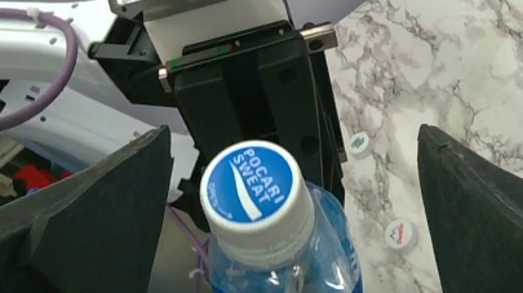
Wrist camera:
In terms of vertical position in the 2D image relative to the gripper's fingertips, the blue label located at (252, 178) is further down.
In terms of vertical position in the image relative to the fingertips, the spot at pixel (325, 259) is further down.
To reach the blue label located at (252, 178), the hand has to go left.
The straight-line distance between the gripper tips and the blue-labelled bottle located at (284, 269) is 4 cm.
